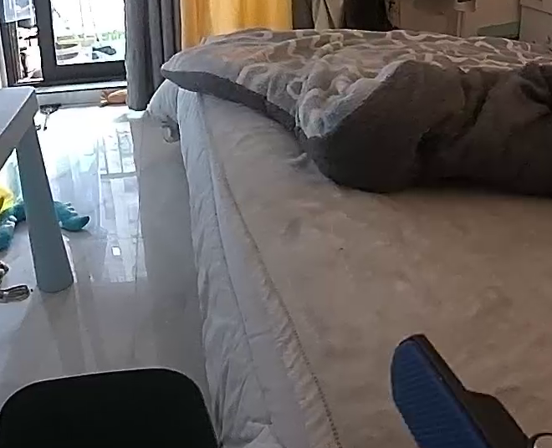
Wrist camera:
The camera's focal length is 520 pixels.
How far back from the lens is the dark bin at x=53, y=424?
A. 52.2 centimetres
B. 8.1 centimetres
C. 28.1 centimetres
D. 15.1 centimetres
A.
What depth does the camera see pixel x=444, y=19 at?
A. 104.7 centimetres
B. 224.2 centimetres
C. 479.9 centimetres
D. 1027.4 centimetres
B.
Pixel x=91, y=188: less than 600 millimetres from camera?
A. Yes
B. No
B.
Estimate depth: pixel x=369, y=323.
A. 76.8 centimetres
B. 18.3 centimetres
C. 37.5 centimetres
C.
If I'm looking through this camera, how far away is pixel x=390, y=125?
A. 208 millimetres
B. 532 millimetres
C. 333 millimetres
B.
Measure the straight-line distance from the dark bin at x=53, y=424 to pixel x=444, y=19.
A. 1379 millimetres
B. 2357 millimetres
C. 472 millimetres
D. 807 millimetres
B.
